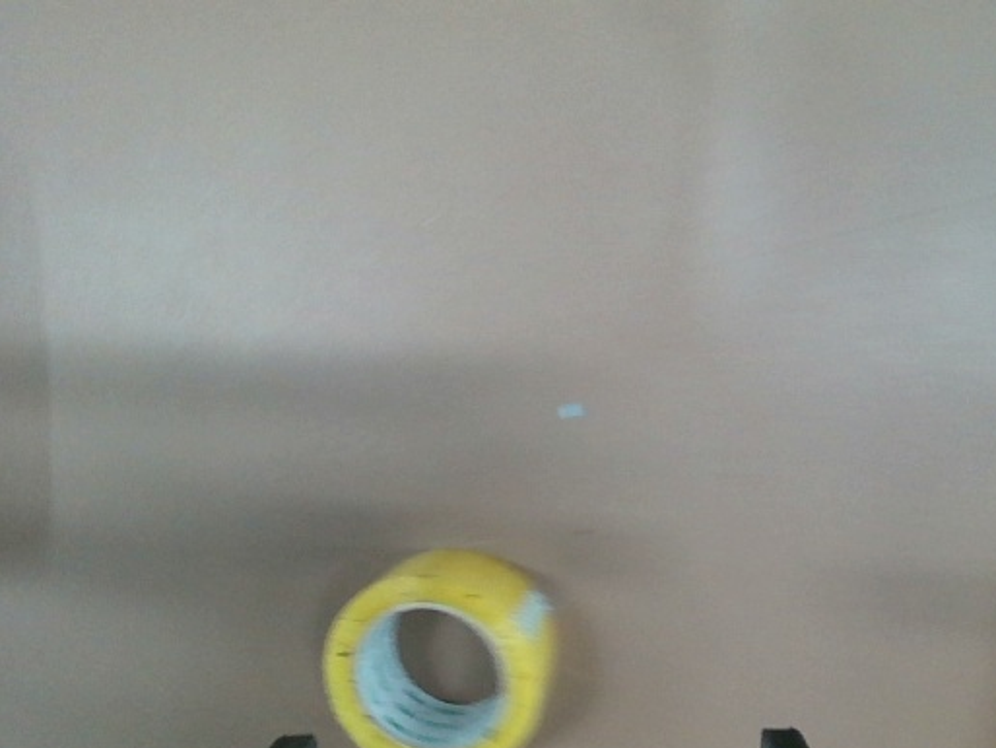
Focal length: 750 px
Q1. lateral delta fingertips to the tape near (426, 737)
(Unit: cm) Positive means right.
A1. -7.3

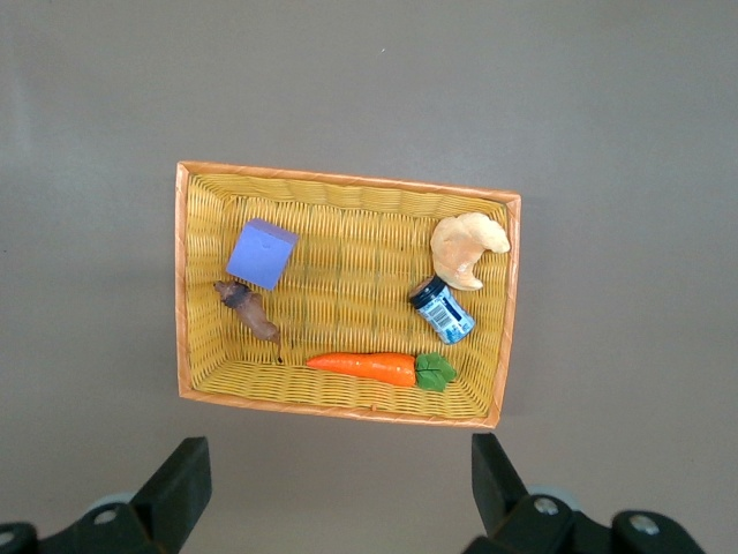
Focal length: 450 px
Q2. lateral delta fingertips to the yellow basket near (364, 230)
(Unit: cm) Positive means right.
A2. 0.6

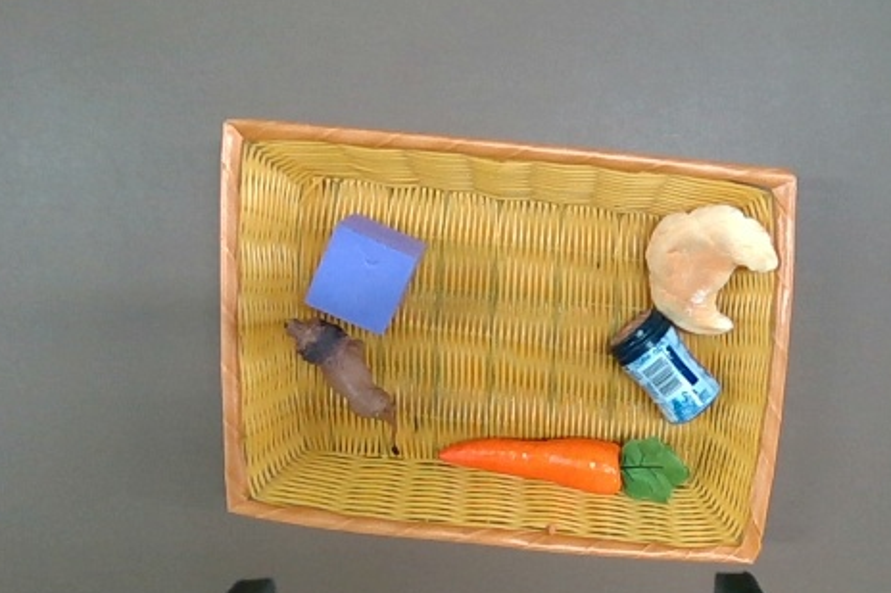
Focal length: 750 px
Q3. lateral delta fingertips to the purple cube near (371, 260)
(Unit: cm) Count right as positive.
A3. -10.7

